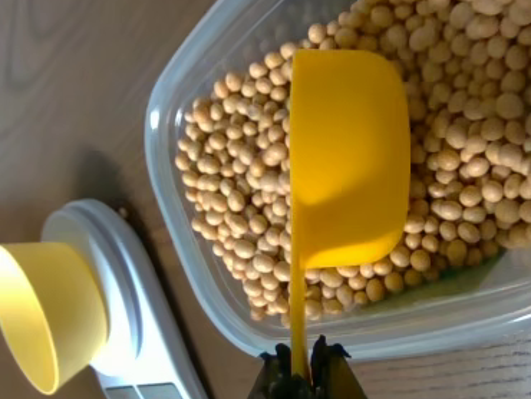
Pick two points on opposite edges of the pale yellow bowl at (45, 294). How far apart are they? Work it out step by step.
Actual span ≈ 10.1 cm
Edge pixels: (27, 242), (72, 376)
Span in pixels = √((72 - 27)² + (376 - 242)²) = 141 px
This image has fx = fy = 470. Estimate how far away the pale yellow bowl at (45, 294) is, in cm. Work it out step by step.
Depth = focal length · actual span / span in pixels = 470 · 10.1 / 141 = 33.7 cm
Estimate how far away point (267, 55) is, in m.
0.163
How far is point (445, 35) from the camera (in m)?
0.132
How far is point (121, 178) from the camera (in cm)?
36.1
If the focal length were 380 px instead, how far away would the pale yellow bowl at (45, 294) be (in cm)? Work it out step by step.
Depth = focal length · actual span / span in pixels = 380 · 10.1 / 141 = 27.2 cm
